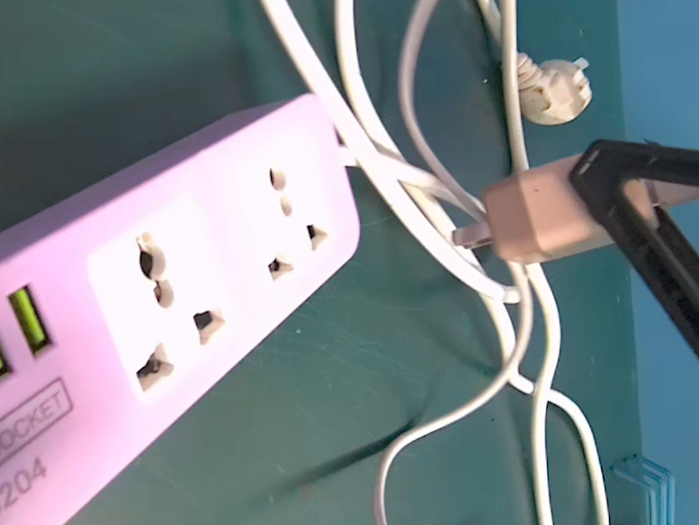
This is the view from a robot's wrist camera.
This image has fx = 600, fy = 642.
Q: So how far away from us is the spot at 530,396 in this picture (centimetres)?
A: 39.2 cm
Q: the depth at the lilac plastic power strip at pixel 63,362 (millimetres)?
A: 107 mm
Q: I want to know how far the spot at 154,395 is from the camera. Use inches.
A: 4.9 in
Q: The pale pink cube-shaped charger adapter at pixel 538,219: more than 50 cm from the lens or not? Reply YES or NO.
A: NO
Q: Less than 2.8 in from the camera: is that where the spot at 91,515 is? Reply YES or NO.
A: NO
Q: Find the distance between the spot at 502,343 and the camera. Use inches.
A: 13.7 in
